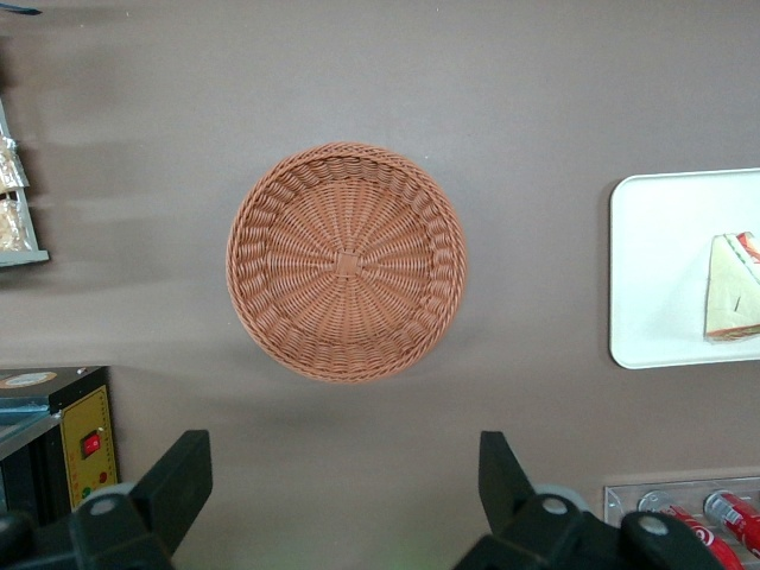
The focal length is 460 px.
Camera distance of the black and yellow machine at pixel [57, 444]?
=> 0.518 m.
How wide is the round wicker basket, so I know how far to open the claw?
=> Maybe 0.289 m.
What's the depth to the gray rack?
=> Looks like 0.556 m.
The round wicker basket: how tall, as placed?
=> It's 0.058 m tall.
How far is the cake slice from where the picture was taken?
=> I'd say 0.637 m.
